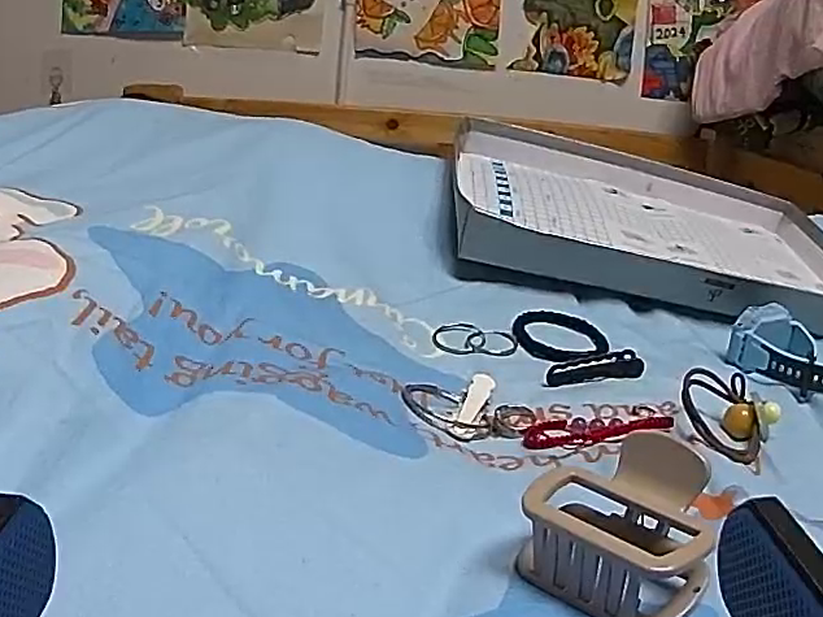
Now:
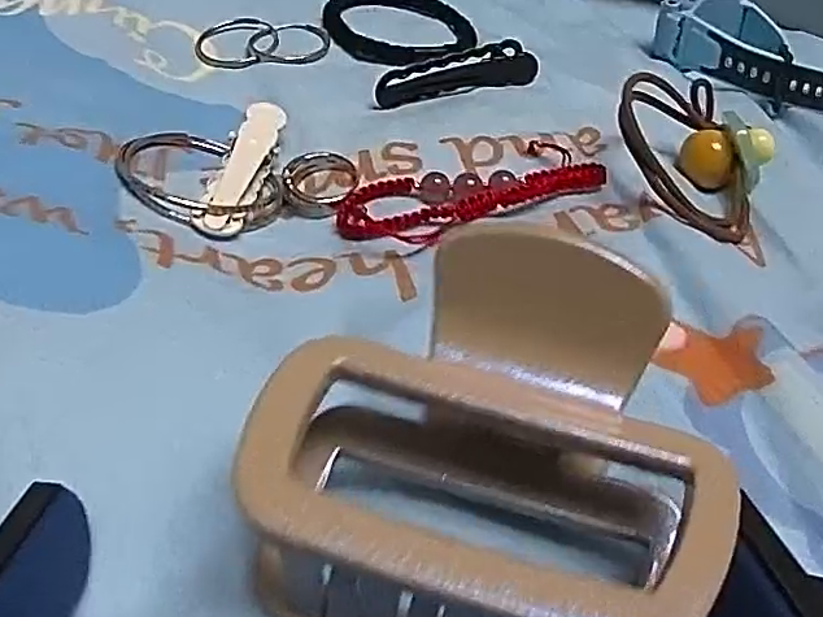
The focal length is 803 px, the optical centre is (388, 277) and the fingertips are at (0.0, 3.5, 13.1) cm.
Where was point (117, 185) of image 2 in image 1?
[405, 405]
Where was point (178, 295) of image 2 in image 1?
[446, 461]
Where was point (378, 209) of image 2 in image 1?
[546, 434]
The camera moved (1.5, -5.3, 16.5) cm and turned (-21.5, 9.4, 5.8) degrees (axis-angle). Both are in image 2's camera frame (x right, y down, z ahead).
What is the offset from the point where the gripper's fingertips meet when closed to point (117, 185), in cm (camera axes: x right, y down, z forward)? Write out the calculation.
Match in image 1: (405, 405)
Lens distortion: too large to triangulate
Depth by eye ≈ 18.8 cm
Right of the camera ≈ -6.6 cm
Down from the camera ≈ -2.3 cm
Offset = (right, down, depth) - fingertips = (-6.6, -2.3, 18.8) - (0.0, 3.5, 13.1) = (-6.6, -5.8, 5.7) cm
Between the fingers? no
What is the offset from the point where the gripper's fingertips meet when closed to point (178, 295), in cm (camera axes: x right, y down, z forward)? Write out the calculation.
Match in image 1: (446, 461)
Lens distortion: small
Without the rotation = (446, 461) rotated by (21.5, -9.4, -5.8) degrees = (315, 156)
Disparity in y = 156 - 295 = -139 px
Pixels from centre = 156 - 277 = -121 px
Depth = (focal length × move down - pixels from centre × move ahead) / disparity = (803 × (-5.3) - (-121) × 16.5) / (-139) = (-4255.9 - (-1996.5)) / (-139) = -2259.4 / (-139) = 16.3 cm
Right of the camera = (x - centre x) × depth / focal length = (178 - 388) × 16.3 / 803 = -4.3 cm
Down from the camera = (y - centre y) × depth / focal length = (295 - 277) × 16.3 / 803 = 0.4 cm
Offset = (right, down, depth) - fingertips = (-4.3, 0.4, 16.3) - (0.0, 3.5, 13.1) = (-4.3, -3.1, 3.2) cm
Between the fingers? no
